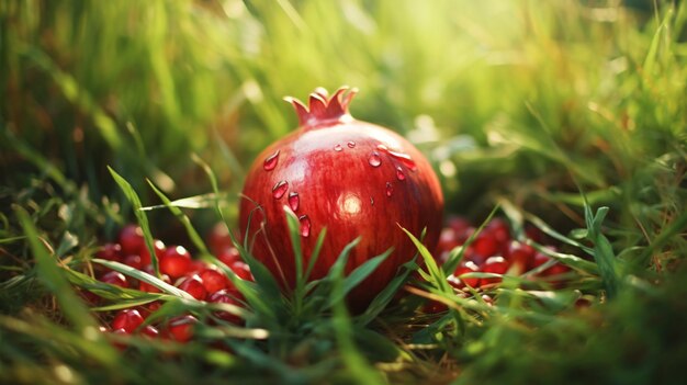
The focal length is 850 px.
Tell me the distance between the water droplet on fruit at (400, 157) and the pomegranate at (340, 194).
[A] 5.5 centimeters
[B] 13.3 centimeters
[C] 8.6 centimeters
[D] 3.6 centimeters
D
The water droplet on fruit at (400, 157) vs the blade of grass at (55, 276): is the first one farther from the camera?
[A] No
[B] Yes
B
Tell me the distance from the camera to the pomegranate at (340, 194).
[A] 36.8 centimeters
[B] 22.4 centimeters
A
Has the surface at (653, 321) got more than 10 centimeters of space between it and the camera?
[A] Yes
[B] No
A
